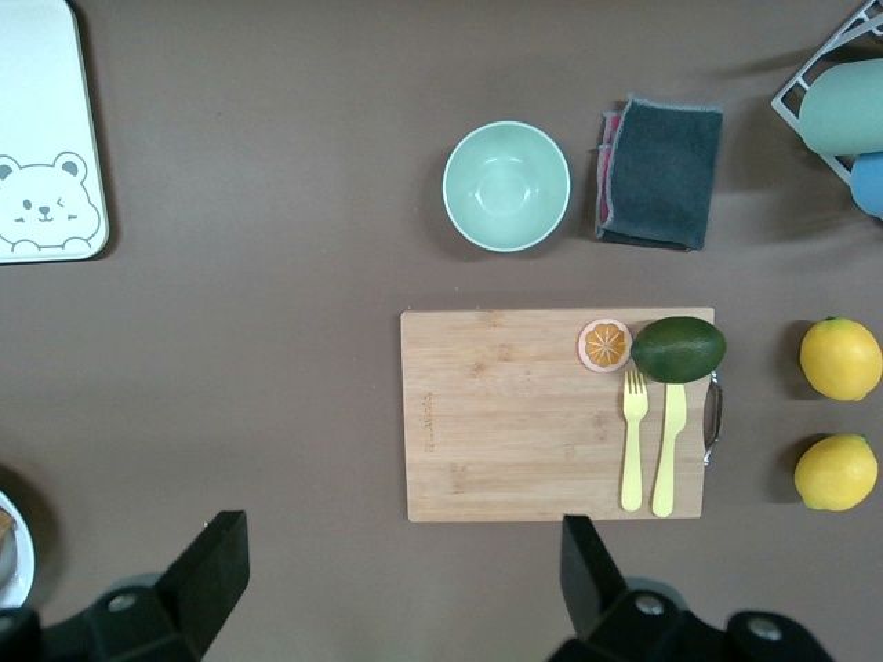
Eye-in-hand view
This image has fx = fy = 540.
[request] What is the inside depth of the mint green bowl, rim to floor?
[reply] 43 millimeters.
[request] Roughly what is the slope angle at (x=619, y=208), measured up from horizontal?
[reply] 33°.
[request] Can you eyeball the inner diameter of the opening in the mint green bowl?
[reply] 110 millimeters.
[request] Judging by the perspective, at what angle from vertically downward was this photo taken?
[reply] 9°.
